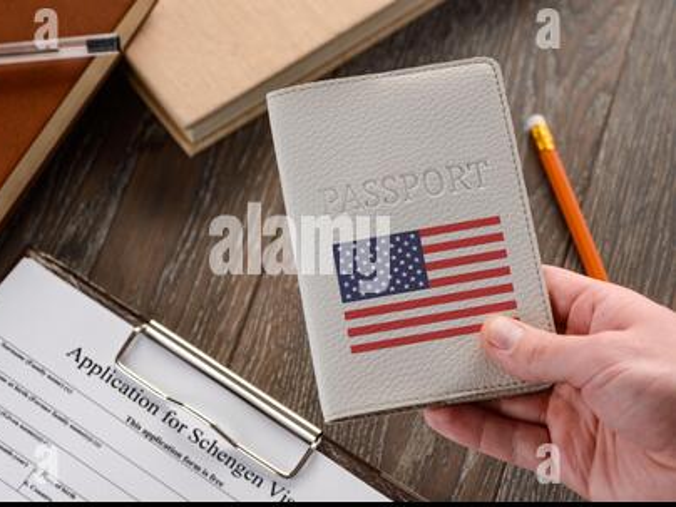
Along the camera's viewing axis, the spot at pixel (111, 151) is 25 inches out.
Measured from the camera, the orange pencil is 25 inches away.
From the look of it, the metal clip on clipboard at (230, 385) is 24 inches from the camera.
The segment joining the orange pencil at (566, 198) and the metal clip on clipboard at (230, 385) has a length of 7 inches.
The clipboard at (221, 380) has a depth from the camera of 24 inches.
The camera depth at the spot at pixel (64, 220) is 25 inches.
The real-world distance between the spot at pixel (496, 266) and the clipboard at (221, 380) is approximately 5 inches.
